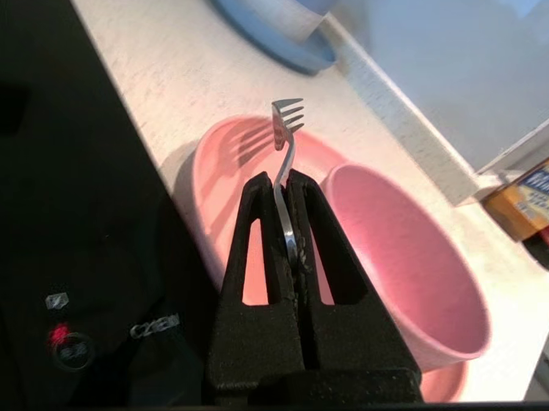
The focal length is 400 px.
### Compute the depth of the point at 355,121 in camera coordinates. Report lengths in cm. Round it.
46 centimetres

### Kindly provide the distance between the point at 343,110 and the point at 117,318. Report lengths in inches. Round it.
15 inches

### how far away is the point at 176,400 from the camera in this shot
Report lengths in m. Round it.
0.13 metres

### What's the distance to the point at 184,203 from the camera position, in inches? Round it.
8 inches

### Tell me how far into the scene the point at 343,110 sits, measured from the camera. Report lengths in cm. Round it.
46 centimetres

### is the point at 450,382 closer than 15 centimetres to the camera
No

